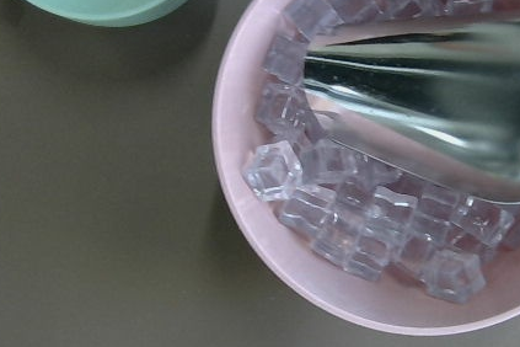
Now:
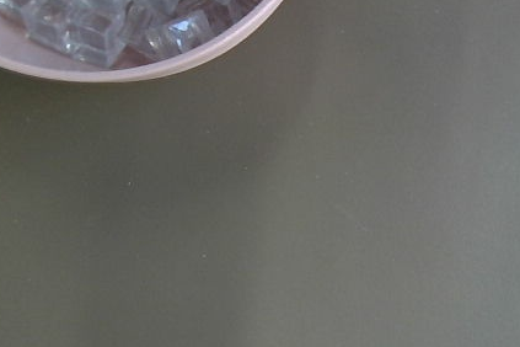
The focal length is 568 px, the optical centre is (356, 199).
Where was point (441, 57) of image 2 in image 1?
out of view
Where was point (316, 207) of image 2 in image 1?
out of view
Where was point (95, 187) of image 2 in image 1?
out of view
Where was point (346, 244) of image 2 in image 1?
out of view
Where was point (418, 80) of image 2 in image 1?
out of view
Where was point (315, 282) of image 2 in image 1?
out of view
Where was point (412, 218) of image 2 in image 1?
out of view
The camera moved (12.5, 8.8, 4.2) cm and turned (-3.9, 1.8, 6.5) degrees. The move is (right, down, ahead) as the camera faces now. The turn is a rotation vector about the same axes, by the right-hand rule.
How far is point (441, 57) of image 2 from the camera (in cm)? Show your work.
Same point in image 1: out of view, so can't triangulate
Depth: about 32.8 cm
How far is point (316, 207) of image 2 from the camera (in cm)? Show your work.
Same point in image 1: out of view, so can't triangulate
Depth: about 32.4 cm
